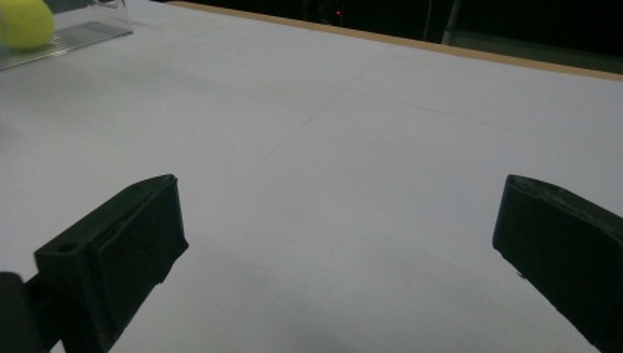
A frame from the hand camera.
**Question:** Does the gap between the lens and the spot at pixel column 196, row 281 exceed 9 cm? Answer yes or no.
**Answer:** Yes

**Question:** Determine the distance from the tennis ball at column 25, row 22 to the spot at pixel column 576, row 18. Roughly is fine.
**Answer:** 158 cm

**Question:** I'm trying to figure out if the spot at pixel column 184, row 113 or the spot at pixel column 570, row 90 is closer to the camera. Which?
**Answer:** The spot at pixel column 184, row 113

